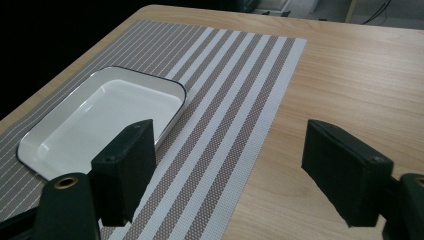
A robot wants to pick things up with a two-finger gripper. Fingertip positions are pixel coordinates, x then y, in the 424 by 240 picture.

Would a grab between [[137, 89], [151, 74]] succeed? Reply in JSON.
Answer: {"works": true}

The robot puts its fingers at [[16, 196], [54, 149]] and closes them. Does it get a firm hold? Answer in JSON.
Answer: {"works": true}

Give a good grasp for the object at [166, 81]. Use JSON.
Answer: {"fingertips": [[36, 200], [65, 159]]}

